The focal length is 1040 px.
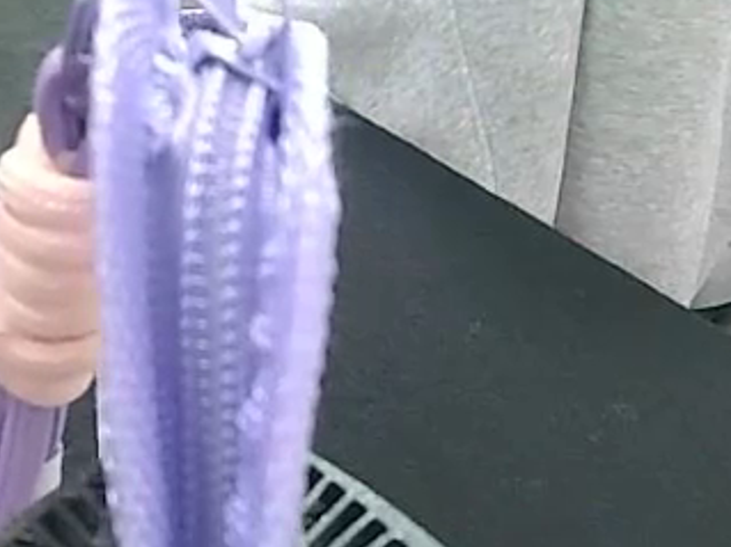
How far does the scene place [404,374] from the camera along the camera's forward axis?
402 mm

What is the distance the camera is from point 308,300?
0.104 metres

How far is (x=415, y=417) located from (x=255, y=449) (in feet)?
0.939

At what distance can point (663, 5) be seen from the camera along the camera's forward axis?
49.6 centimetres

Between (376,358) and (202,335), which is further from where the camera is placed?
(376,358)

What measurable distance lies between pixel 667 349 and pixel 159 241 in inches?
15.41

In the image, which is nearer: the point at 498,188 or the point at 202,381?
the point at 202,381

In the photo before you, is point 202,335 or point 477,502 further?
point 477,502

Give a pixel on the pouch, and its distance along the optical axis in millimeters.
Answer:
[205,316], 107 millimeters

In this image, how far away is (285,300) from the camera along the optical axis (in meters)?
0.104

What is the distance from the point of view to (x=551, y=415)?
41.0 centimetres

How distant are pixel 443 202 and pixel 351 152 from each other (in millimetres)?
53

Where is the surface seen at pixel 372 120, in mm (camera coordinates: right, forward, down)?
(4, 555, -82)

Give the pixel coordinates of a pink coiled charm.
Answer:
(33,259)

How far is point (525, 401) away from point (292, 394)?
318mm

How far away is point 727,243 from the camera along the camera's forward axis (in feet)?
2.093

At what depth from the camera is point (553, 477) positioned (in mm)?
383

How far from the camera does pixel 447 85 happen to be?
52.8 centimetres

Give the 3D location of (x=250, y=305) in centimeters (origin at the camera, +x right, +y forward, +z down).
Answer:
(-1.2, 10.6, 0.3)
